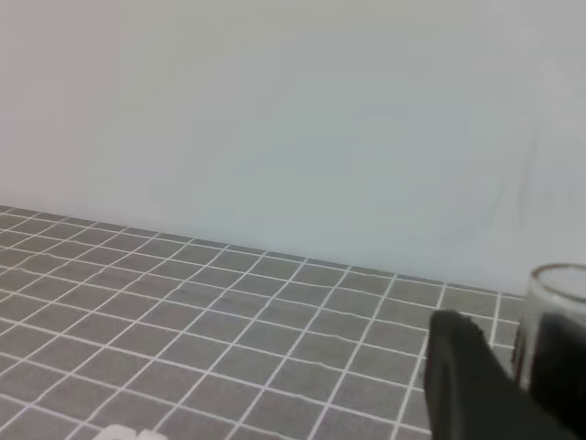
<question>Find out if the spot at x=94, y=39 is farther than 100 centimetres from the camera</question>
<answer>No.</answer>
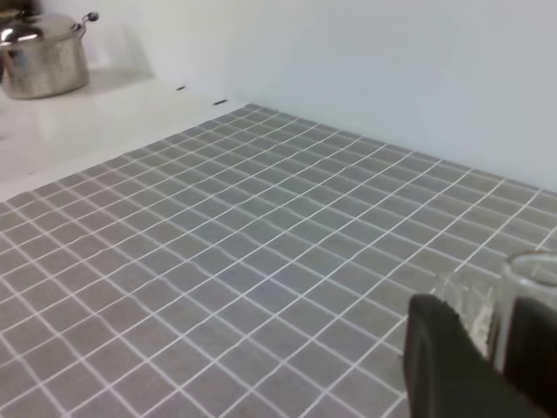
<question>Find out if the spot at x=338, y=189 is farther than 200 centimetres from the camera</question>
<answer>No.</answer>
